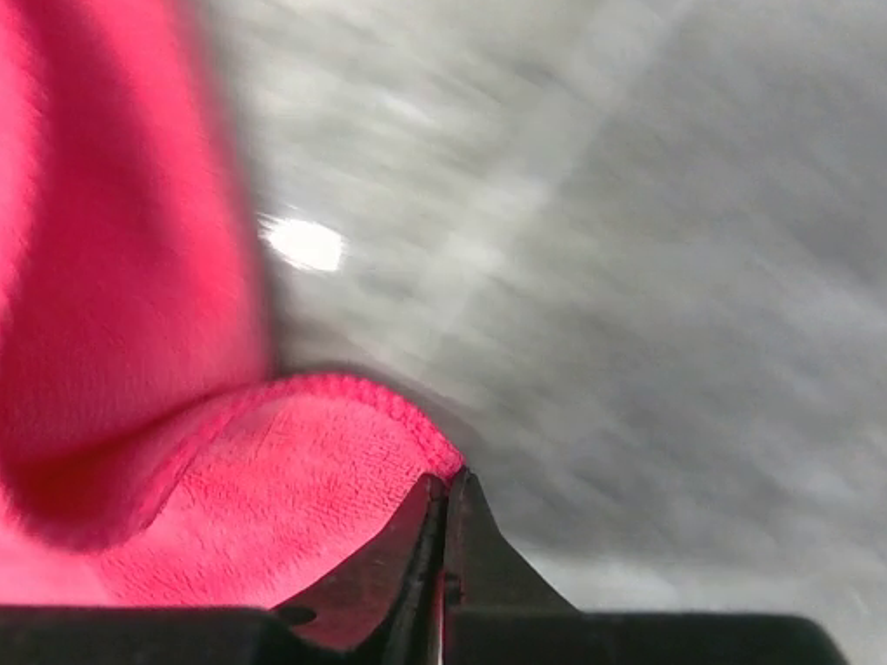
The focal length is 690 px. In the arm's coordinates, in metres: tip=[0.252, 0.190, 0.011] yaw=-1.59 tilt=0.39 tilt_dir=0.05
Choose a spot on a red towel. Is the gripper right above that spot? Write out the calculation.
Red towel: at (101, 451)
Where the gripper would land: (449, 485)
Offset right in the image ≈ -0.065 m
Offset up in the image ≈ 0.018 m
Image right, in the arm's axes = (cos(yaw), sin(yaw)) = (cos(-1.59), sin(-1.59)) = (-0.019, -1.000)
Image up, in the arm's axes = (-sin(yaw), cos(yaw)) = (1.000, -0.019)
Move = offset right × image right + offset up × image up = -0.065 × (-0.019, -1.000) + 0.018 × (1.000, -0.019) = (0.019, 0.065) m
Target = tip + move = (0.252, 0.190) + (0.019, 0.065) = (0.271, 0.255) m
Length of the move = √(0.019² + 0.065²) = 0.068 m
Lined up (within 0.02 m)? 0.068 ≥ 0.02, so no
